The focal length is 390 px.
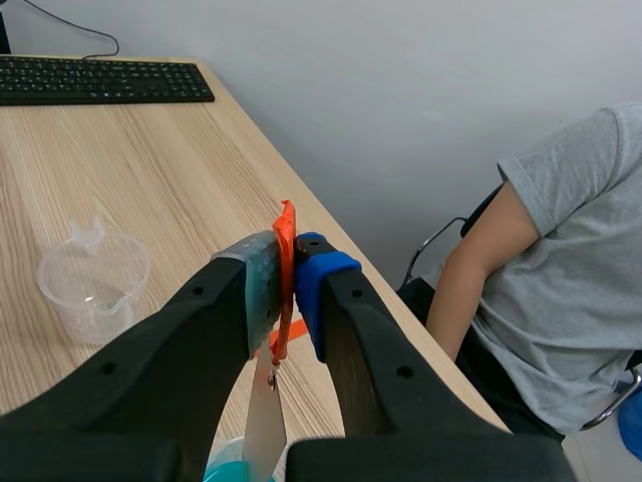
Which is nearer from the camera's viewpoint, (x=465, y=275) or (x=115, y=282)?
(x=115, y=282)

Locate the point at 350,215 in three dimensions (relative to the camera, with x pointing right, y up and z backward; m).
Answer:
(0.064, 0.064, -1.090)

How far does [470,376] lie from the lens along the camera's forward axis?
2.406 feet

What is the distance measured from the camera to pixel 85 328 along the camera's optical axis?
1.203 feet

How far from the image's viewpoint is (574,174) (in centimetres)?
60.8

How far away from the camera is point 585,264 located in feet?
2.09

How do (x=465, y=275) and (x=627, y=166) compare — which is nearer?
(x=627, y=166)

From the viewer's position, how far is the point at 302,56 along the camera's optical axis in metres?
0.81

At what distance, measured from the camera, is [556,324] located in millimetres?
681

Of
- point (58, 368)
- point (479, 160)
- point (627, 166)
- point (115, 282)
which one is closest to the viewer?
point (58, 368)

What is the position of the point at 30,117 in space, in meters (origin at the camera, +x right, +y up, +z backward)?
(-0.442, 0.179, -0.577)

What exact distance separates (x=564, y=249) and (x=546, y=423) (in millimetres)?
317

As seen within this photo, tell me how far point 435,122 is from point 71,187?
2.336ft

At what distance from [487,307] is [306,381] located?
1.409 feet

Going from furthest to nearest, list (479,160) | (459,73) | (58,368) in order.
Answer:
(479,160), (459,73), (58,368)

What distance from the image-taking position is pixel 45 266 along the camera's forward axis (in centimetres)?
35.3

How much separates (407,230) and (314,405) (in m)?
0.74

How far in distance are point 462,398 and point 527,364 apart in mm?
272

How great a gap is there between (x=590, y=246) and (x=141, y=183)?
0.69 metres

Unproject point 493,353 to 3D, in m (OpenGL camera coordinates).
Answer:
(0.300, -0.209, -0.706)

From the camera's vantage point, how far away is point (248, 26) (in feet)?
2.58

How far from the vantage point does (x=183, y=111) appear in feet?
2.32
